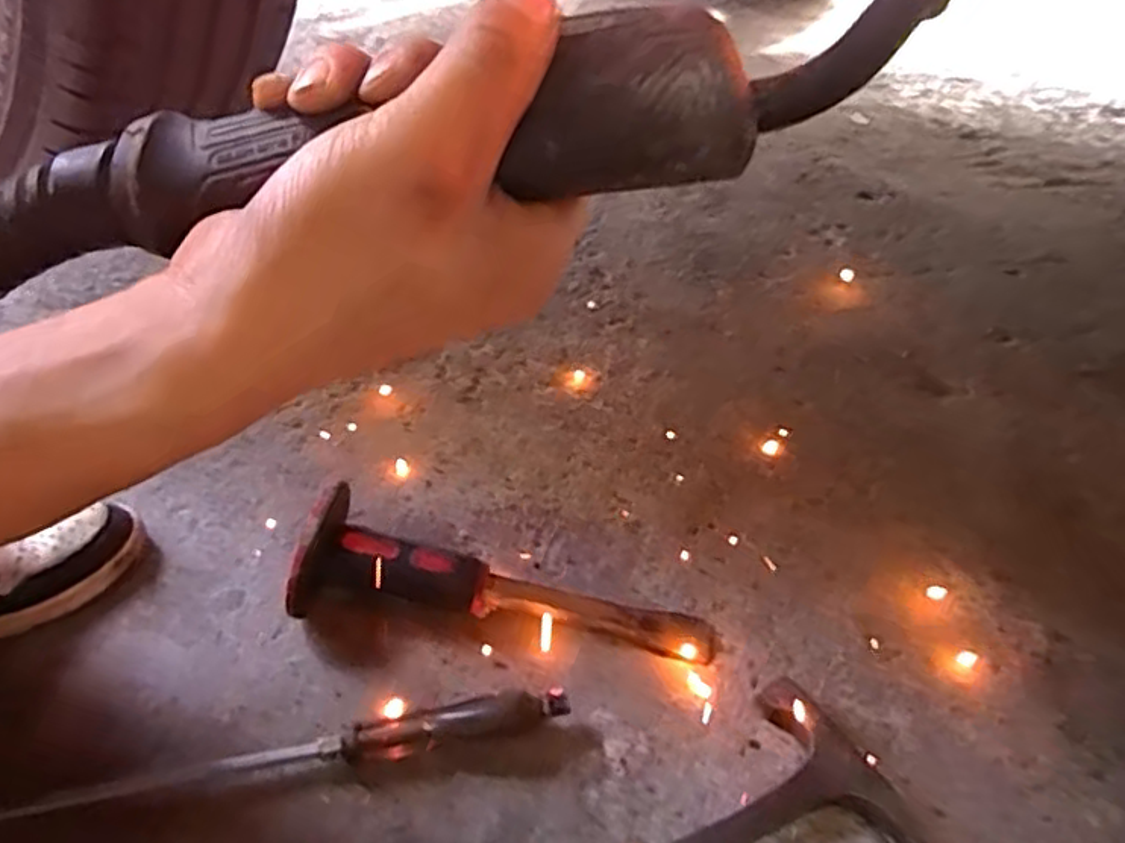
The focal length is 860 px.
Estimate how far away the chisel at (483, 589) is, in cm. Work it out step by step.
Endpoints: (286, 581), (716, 632)
Physical span ≈ 25.7 cm
Apparent span = √((716 − 286)² + (632 − 581)²) = 433 px
Distance = focal length × physical span / apparent span = 860 × 25.7 / 433 = 51.0 cm
